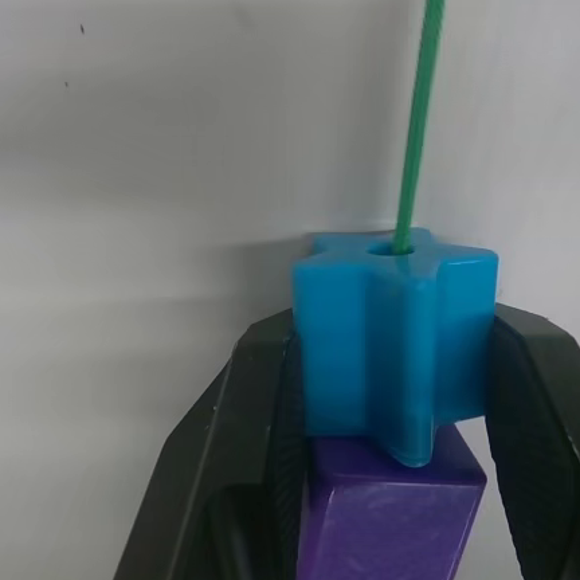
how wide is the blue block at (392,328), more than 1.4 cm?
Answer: Yes
